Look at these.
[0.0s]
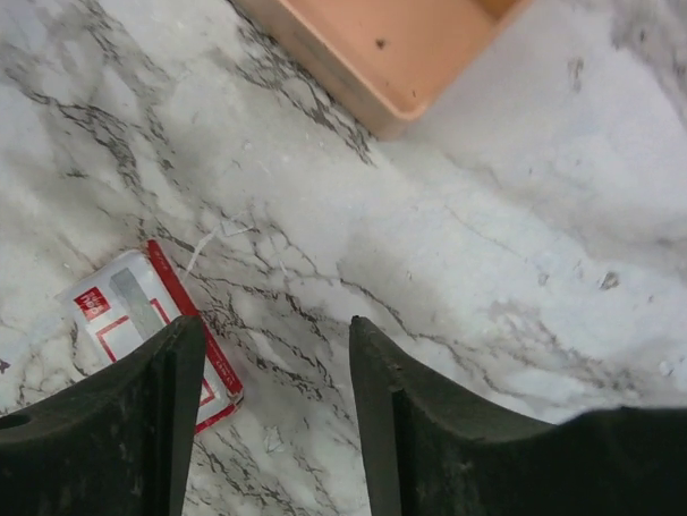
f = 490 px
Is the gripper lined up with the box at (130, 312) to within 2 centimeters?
No

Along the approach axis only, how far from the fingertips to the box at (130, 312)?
2.1 centimeters

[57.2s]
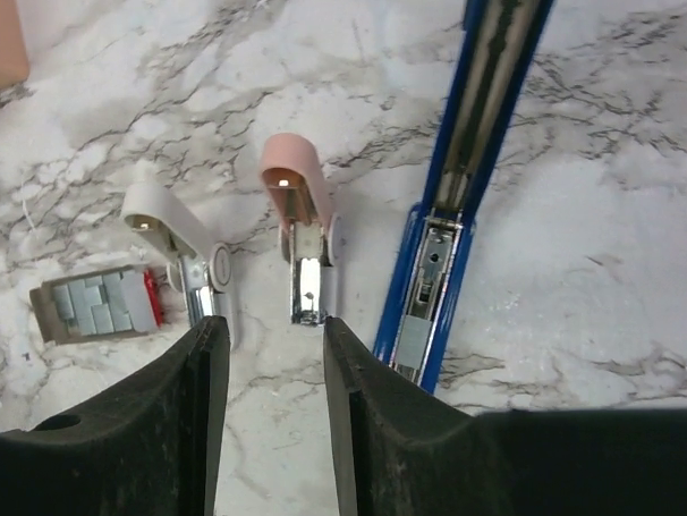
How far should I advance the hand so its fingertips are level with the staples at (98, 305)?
9.0 centimeters

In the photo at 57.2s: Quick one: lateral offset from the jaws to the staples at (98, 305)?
Left: 11.2 centimeters

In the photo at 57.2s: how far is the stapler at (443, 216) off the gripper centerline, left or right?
Right: 7.1 centimeters

